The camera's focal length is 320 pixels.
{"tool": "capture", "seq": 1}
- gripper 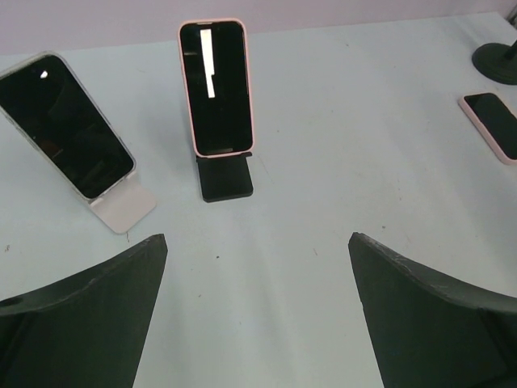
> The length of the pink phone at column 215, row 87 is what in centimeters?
14.9 centimetres
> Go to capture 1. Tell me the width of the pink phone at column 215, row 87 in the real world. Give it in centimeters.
7.3 centimetres
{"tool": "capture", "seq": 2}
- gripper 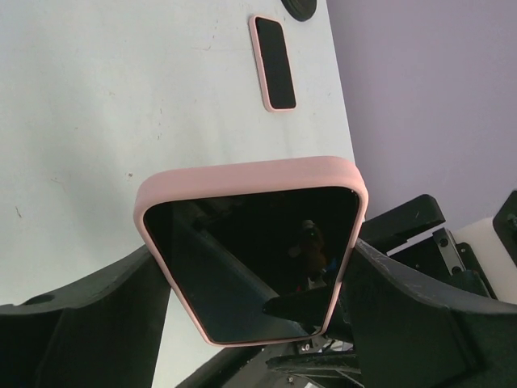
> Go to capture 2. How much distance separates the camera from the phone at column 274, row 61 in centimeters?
51.3 centimetres
